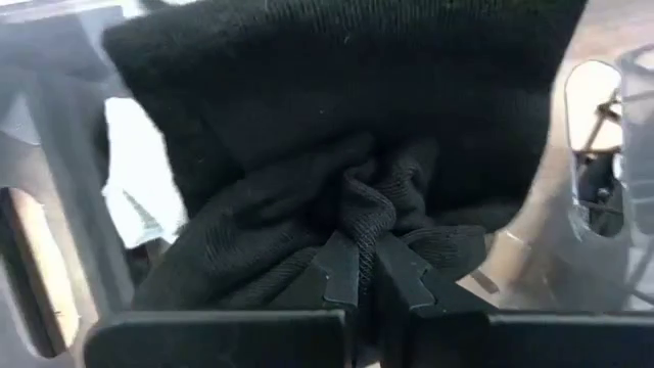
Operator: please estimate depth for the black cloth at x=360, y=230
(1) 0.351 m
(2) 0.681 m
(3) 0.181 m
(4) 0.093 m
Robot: 4
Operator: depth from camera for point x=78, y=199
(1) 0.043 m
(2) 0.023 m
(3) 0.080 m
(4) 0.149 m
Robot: 4
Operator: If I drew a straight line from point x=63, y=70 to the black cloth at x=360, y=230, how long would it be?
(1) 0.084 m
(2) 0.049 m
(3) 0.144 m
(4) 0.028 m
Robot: 3
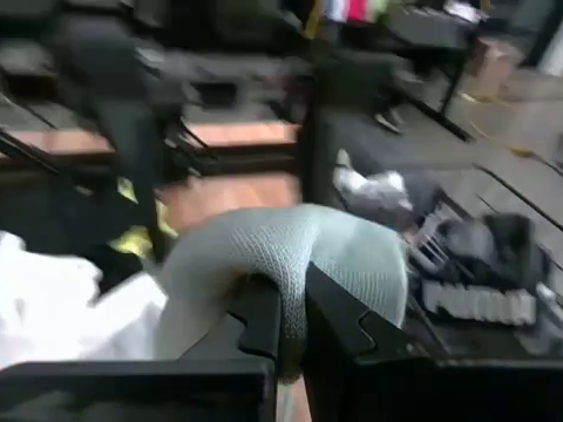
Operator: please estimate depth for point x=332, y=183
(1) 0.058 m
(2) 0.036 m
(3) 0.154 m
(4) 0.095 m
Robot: 3
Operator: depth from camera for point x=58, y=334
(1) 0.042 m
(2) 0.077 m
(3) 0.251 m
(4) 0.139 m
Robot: 3
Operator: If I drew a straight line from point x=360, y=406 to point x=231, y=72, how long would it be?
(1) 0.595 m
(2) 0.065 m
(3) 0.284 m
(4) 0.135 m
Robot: 4
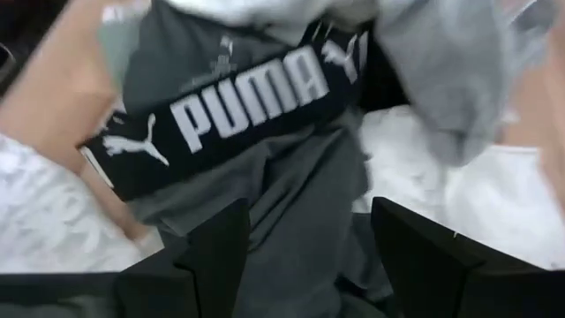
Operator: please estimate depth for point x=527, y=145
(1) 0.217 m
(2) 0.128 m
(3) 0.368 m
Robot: 1
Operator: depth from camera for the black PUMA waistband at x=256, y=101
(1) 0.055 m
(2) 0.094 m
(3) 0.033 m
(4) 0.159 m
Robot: 4
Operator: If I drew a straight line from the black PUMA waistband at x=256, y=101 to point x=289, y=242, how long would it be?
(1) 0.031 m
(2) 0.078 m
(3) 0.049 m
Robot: 2
